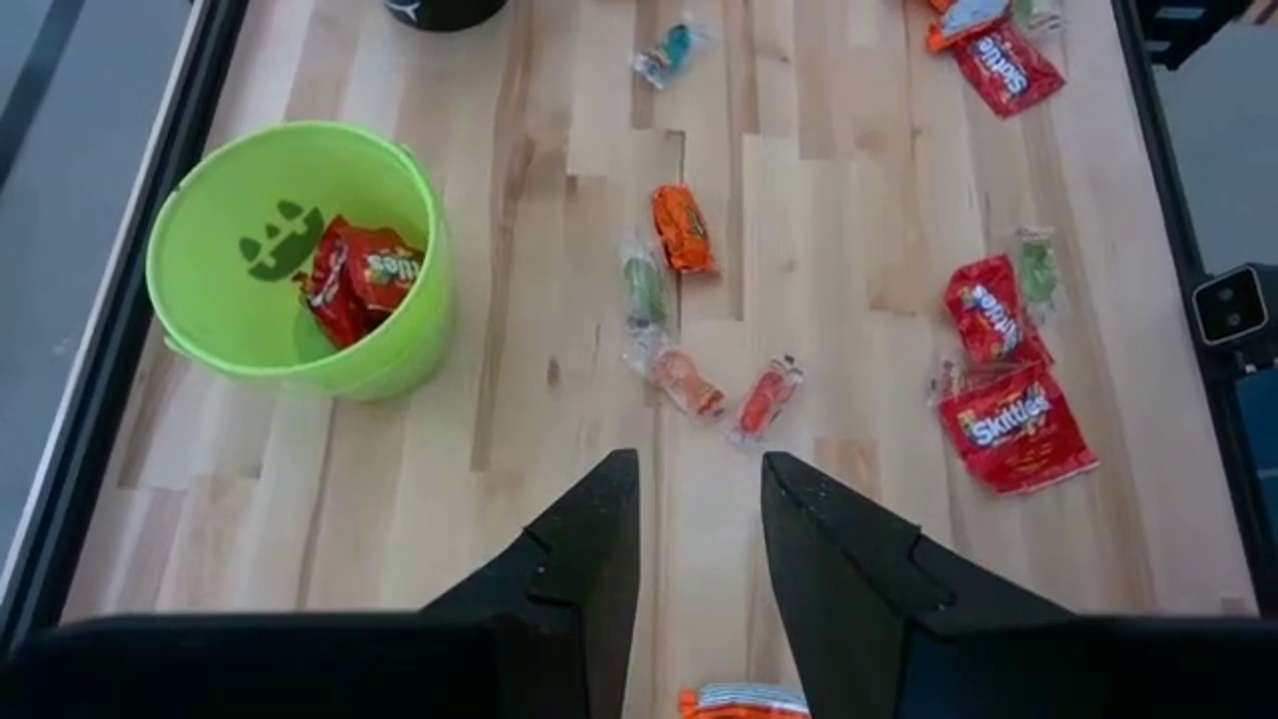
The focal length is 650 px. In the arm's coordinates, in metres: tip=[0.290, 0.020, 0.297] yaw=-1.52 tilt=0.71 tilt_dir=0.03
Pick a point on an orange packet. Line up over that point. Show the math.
Orange packet: pixel (675, 216)
Going straight down, the gripper lands at: (654, 575)
Error right in the image ≈ 0.016 m
Error up in the image ≈ 0.238 m
Image right, in the arm's axes = (cos(yaw), sin(yaw)) = (cos(-1.52), sin(-1.52)) = (0.051, -0.999)
Image up, in the arm's axes = (-sin(yaw), cos(yaw)) = (0.999, 0.051)
Move = error right * image right + error up * image up = 0.016 * (0.051, -0.999) + 0.238 * (0.999, 0.051) = (0.239, -0.004) m
Target = tip + move = (0.290, 0.020) + (0.239, -0.004) = (0.529, 0.016) m
Distance to move = sqrt(0.239^2 + (-0.004)^2) = 0.239 m
Already lined up (within 0.02 m)? 0.239 >= 0.02, so no
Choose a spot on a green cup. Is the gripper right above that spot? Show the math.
Green cup: pixel (300, 172)
Going straight down, the gripper lands at: (654, 575)
Error right in the image ≈ -0.210 m
Error up in the image ≈ 0.221 m
Image right, in the arm's axes = (cos(yaw), sin(yaw)) = (cos(-1.52), sin(-1.52)) = (0.051, -0.999)
Image up, in the arm's axes = (-sin(yaw), cos(yaw)) = (0.999, 0.051)
Move = error right * image right + error up * image up = -0.210 * (0.051, -0.999) + 0.221 * (0.999, 0.051) = (0.210, 0.221) m
Target = tip + move = (0.290, 0.020) + (0.210, 0.221) = (0.500, 0.241) m
Distance to move = sqrt(0.210^2 + 0.221^2) = 0.305 m
Lined up (within 0.02 m)? 0.305 >= 0.02, so no
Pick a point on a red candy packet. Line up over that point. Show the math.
Red candy packet: pixel (1009, 420)
Going straight down, the gripper lands at: (654, 575)
Error right in the image ≈ 0.230 m
Error up in the image ≈ 0.094 m
Image right, in the arm's axes = (cos(yaw), sin(yaw)) = (cos(-1.52), sin(-1.52)) = (0.051, -0.999)
Image up, in the arm's axes = (-sin(yaw), cos(yaw)) = (0.999, 0.051)
Move = error right * image right + error up * image up = 0.230 * (0.051, -0.999) + 0.094 * (0.999, 0.051) = (0.106, -0.225) m
Target = tip + move = (0.290, 0.020) + (0.106, -0.225) = (0.396, -0.205) m
Distance to move = sqrt(0.106^2 + (-0.225)^2) = 0.249 m
Already lined up (within 0.02 m)? 0.249 >= 0.02, so no
